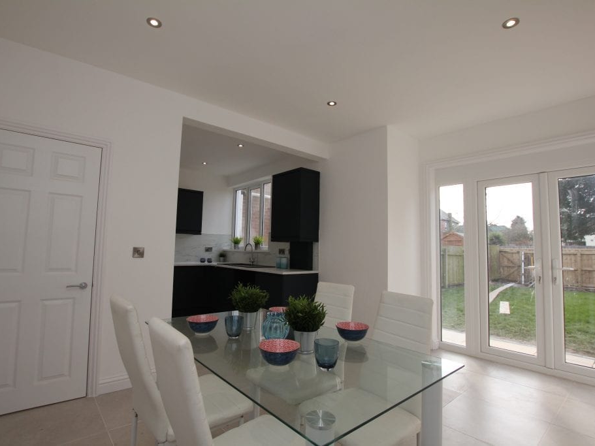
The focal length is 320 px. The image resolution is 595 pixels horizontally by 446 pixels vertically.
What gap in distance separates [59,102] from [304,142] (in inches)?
107

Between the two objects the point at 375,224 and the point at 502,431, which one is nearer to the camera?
the point at 502,431

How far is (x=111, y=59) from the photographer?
2.63 m

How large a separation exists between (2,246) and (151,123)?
5.01 feet

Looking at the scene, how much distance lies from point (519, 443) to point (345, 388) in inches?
66.0

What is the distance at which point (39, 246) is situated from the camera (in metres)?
2.45

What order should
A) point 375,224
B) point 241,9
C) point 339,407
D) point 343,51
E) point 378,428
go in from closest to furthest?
point 339,407 → point 378,428 → point 241,9 → point 343,51 → point 375,224

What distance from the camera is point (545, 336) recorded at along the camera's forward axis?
3468 millimetres

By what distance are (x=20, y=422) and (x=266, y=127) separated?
11.3 ft

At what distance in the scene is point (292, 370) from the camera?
1.49m

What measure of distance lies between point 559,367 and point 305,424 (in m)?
3.59

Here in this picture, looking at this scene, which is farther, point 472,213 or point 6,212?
point 472,213

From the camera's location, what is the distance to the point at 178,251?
6267 millimetres

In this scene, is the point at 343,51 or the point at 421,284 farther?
the point at 421,284

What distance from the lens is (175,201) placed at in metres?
3.13

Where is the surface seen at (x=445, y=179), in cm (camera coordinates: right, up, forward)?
(196, 57, 432)

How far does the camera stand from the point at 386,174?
12.8 feet

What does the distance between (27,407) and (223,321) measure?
1.61m

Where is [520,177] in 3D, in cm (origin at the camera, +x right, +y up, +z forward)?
(255, 52, 373)

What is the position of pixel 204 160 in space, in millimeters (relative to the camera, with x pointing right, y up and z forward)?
(-1659, 1120, 5707)

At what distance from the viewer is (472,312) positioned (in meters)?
3.98

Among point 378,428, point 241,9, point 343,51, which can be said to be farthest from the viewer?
point 343,51

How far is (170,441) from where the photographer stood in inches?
55.6
